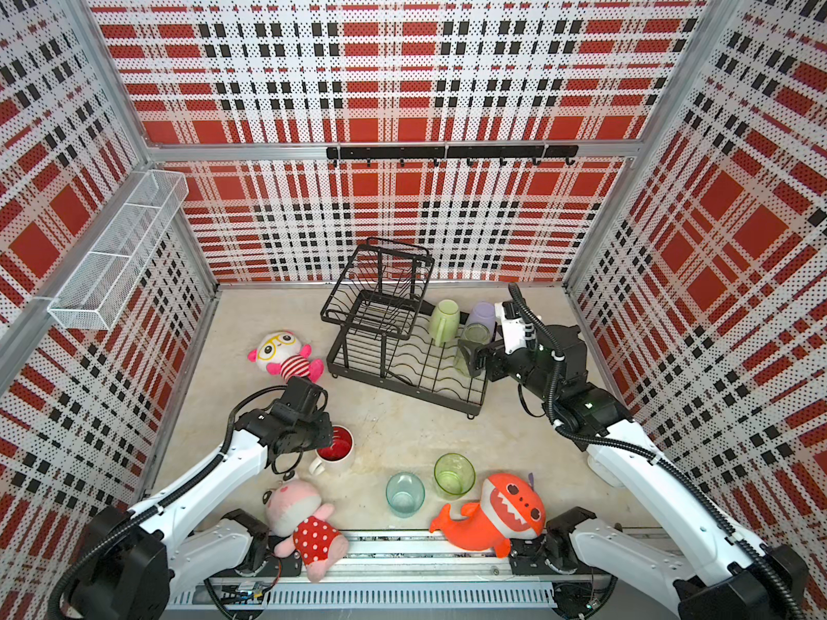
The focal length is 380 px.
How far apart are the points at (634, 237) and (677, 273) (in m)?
0.18
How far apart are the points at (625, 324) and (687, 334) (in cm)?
20.2
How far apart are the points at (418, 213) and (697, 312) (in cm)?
69.0
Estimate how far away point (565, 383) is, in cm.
55.0
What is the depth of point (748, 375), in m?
0.68
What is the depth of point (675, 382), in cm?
84.3
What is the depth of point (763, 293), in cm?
65.0
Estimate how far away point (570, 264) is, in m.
1.21
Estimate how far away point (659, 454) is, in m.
0.46
